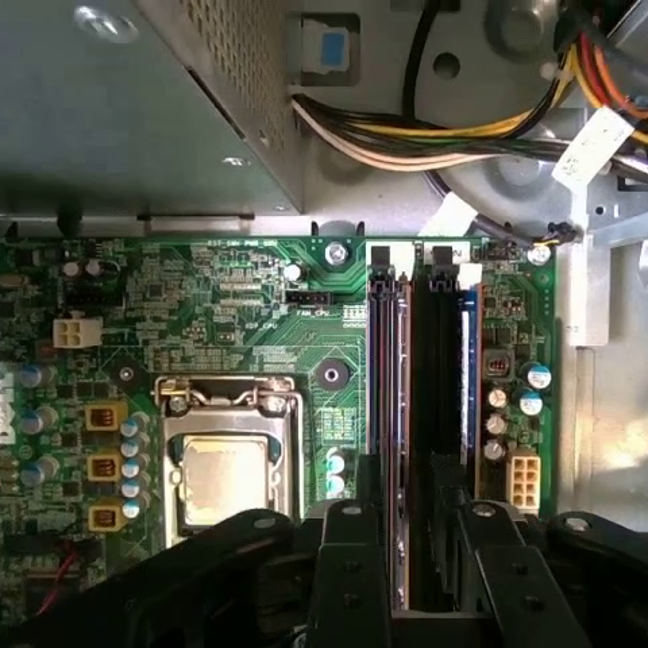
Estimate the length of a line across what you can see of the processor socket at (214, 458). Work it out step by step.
True size ~ 4.9 cm
Endpoints: (162, 462), (301, 452)
Apparent size = sqrt((301 - 162)**2 + (462 - 452)**2) = 139 px
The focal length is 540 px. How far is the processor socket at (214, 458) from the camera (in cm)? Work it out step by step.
Depth = focal length * true size / apparent size = 540 * 4.9 / 139 = 19.0 cm
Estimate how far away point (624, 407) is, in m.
0.210
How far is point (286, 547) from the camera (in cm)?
10.2
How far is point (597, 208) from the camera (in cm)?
19.4
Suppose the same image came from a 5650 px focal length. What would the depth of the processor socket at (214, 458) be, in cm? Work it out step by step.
Depth = focal length * true size / apparent size = 5650 * 4.9 / 139 = 199.2 cm
